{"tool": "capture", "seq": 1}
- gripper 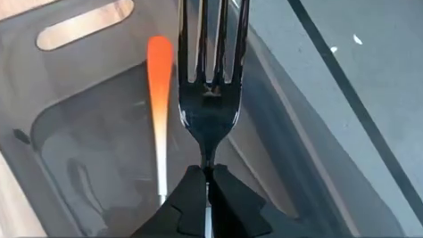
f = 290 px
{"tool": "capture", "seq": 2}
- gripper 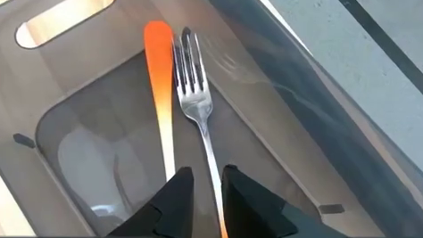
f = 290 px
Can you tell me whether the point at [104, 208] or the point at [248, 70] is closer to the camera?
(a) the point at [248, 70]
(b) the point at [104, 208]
b
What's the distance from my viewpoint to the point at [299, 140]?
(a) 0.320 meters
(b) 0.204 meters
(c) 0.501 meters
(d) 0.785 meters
b
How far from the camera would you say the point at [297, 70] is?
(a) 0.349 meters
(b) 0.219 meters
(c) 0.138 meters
b
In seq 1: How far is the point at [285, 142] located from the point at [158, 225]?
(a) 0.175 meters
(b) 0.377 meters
a
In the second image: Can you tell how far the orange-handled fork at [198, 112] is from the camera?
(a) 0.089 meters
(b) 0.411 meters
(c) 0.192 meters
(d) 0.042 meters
c
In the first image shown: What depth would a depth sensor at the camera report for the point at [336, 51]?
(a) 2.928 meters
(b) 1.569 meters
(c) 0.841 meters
b
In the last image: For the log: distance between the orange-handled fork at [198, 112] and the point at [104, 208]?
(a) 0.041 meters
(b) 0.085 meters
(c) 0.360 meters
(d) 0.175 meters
b
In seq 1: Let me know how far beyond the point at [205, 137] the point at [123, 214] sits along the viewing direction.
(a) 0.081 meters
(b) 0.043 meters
a
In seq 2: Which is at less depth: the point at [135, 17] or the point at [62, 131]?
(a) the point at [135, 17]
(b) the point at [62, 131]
b
